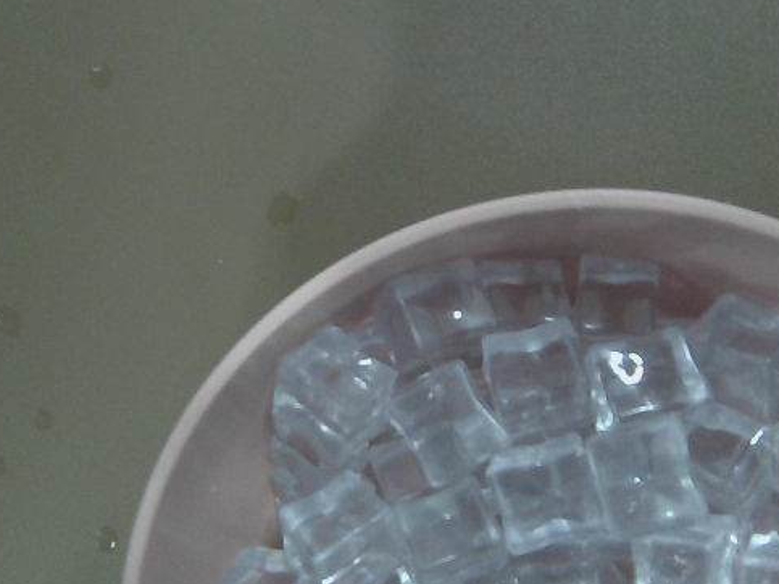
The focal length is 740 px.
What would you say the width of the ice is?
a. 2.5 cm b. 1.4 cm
a
